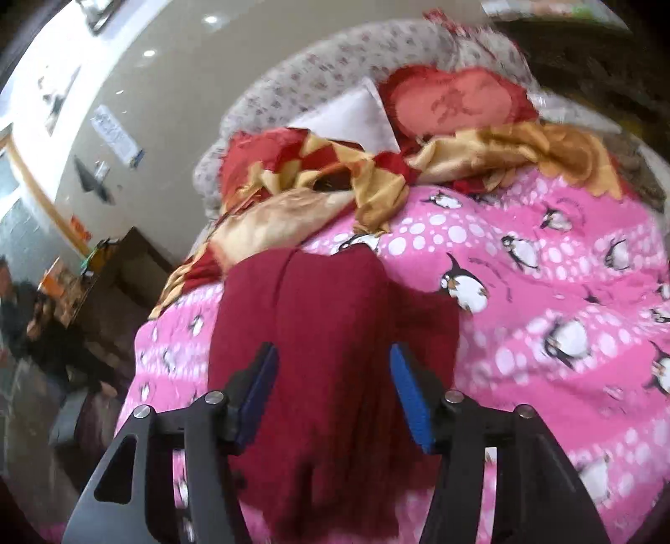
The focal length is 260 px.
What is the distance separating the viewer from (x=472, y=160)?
0.940 ft

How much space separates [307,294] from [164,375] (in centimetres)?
39.5

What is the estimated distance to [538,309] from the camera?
0.542 feet

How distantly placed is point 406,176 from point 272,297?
9.04 inches

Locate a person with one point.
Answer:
(45, 334)

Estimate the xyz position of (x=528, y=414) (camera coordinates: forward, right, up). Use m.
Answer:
(0.059, 0.064, -0.044)

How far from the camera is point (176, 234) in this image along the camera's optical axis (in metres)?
1.50

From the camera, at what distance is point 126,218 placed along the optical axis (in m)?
1.38

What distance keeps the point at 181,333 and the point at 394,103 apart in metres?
0.76

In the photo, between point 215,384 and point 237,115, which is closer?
point 215,384

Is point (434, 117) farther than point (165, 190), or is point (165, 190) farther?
point (165, 190)

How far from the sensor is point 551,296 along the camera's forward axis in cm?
17.1

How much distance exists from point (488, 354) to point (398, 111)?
671 millimetres

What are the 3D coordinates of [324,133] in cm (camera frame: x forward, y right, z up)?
(60.9, -3.0, 39.7)

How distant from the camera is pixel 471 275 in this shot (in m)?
0.20

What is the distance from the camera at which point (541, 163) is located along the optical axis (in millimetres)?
229

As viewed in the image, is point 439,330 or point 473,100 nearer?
point 439,330

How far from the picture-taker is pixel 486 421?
0.06 m
